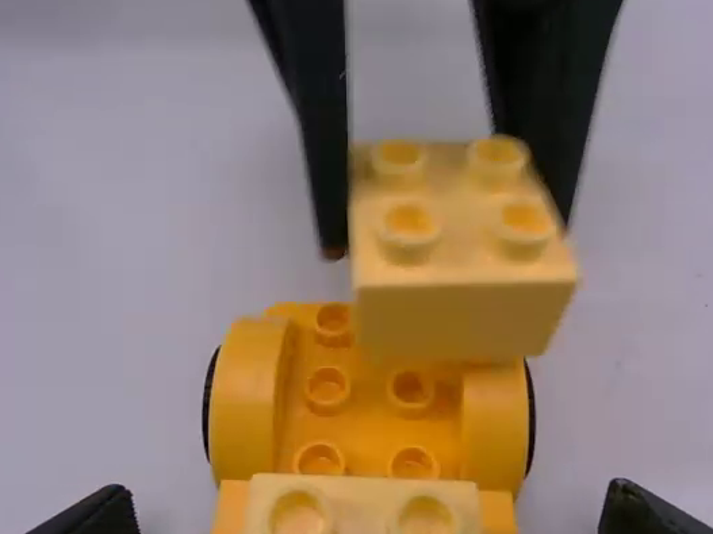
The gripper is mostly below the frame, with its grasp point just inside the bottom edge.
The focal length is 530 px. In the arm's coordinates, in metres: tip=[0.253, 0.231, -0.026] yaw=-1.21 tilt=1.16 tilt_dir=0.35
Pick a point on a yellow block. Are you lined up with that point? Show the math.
Yellow block: pixel (302, 400)
Where the gripper would land, going straight down: (366, 512)
Error right in the picture ≈ -0.012 m
Error up in the picture ≈ 0.019 m
Picture right, in the arm's axes = (cos(yaw), sin(yaw)) = (cos(-1.21), sin(-1.21)) = (0.353, -0.936)
Picture up, in the arm's axes = (-sin(yaw), cos(yaw)) = (0.936, 0.353)
Move = error right × picture right + error up × picture up = -0.012 × (0.353, -0.936) + 0.019 × (0.936, 0.353) = (0.014, 0.018) m
Goal = tip + move = (0.253, 0.231) + (0.014, 0.018) = (0.267, 0.249) m
Distance to move = √(0.014² + 0.018²) = 0.023 m
Lined up (within 0.02 m)? 0.023 ≥ 0.02, so no
